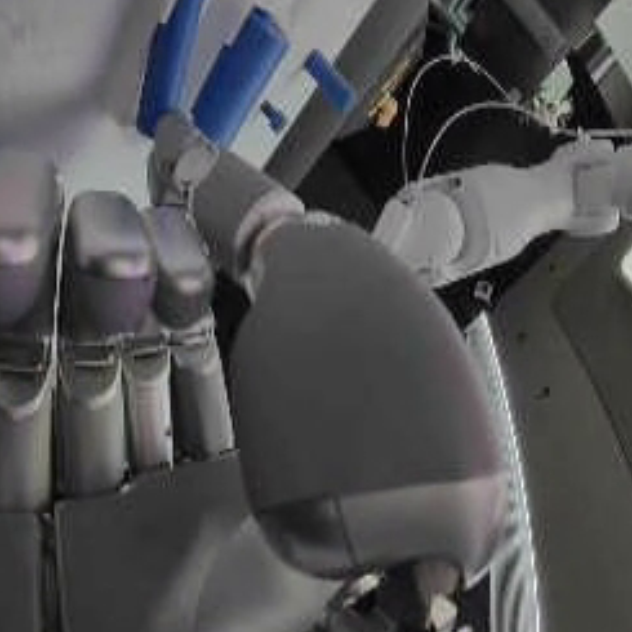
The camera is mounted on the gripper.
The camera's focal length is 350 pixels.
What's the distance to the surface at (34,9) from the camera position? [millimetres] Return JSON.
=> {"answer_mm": 54}
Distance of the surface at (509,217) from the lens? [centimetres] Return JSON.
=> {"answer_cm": 46.1}
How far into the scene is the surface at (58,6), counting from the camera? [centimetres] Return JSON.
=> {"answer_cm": 6.0}
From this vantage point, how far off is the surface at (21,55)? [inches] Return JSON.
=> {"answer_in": 2.3}
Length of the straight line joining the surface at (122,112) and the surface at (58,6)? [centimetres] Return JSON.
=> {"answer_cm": 5.6}
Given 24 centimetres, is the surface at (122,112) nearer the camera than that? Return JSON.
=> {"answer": true}
